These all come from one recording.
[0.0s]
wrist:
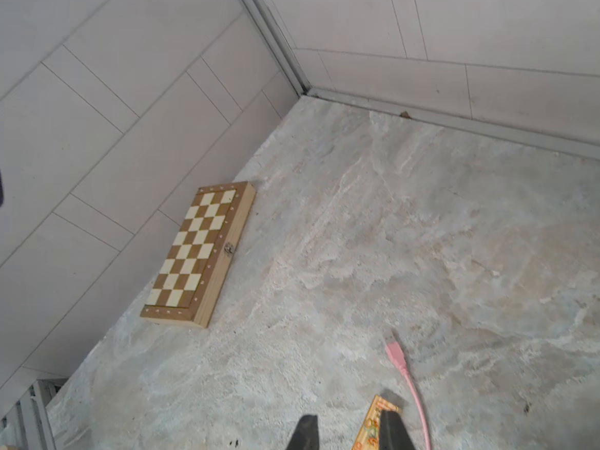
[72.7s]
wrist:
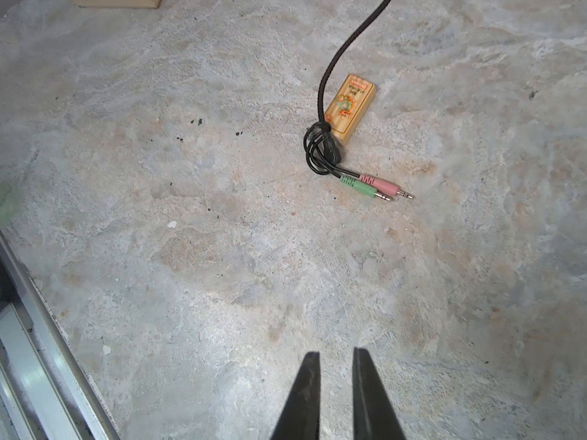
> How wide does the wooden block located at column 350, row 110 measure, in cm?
3.1 cm
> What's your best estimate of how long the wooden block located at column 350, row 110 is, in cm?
5.9 cm
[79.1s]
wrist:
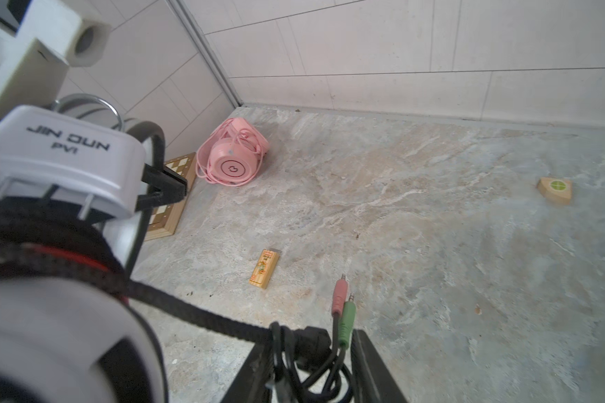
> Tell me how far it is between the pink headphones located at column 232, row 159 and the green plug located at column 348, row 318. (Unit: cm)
45.6 cm
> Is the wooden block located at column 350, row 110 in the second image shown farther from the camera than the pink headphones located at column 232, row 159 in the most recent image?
no
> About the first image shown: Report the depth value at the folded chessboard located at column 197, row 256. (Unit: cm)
56.2 cm
